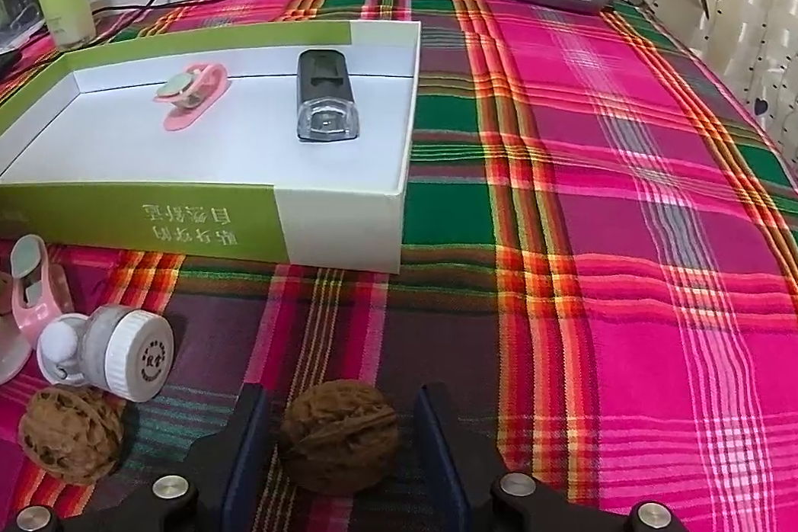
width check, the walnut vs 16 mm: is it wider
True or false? true
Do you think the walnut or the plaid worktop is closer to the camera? the walnut
